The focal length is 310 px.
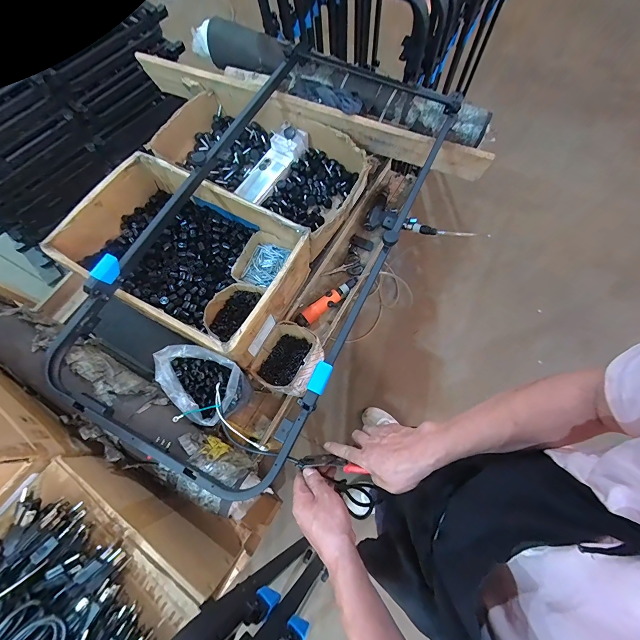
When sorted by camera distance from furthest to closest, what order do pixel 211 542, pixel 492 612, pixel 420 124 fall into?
pixel 420 124, pixel 211 542, pixel 492 612

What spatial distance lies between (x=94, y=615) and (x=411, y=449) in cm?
47.9

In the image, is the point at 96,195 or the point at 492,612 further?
the point at 96,195

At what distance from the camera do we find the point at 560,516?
0.271 metres

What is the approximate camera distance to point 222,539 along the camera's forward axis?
1.997 feet

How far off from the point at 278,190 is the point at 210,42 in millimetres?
593

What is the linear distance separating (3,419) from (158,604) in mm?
367

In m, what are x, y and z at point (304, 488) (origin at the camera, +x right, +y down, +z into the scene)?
(-0.025, 0.268, 0.498)

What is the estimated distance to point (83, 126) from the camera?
49.00 inches

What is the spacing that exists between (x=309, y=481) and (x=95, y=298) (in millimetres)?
537

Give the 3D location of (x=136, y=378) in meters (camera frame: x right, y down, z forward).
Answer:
(-0.376, 0.120, 0.640)

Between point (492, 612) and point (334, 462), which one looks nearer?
point (492, 612)

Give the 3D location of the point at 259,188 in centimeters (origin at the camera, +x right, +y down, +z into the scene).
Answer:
(-17.4, -38.0, 90.6)

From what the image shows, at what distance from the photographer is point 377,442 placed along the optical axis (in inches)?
19.54

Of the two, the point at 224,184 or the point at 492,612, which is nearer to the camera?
the point at 492,612

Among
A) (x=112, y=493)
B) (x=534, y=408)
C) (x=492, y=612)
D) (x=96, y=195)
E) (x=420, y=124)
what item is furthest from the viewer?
(x=420, y=124)

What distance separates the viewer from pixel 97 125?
1.275 m

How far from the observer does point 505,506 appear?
33.3cm

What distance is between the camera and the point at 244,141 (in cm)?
103.1

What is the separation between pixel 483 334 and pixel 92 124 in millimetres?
1935

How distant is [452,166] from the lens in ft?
2.973

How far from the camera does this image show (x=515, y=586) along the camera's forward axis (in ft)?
0.963

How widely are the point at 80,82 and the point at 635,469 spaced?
177.2 centimetres
